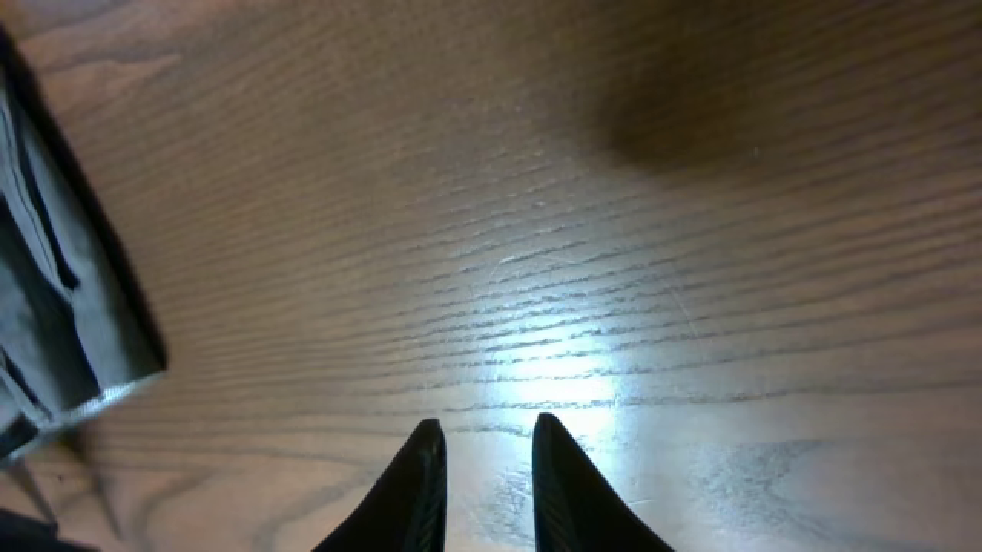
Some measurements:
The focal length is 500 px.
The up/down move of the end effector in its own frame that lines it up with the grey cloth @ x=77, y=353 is 2.5 in down.
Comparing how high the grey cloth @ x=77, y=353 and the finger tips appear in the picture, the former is higher.
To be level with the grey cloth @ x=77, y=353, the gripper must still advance 5.0 in.
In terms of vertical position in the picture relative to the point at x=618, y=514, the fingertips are further up.
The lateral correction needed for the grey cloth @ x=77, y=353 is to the left.
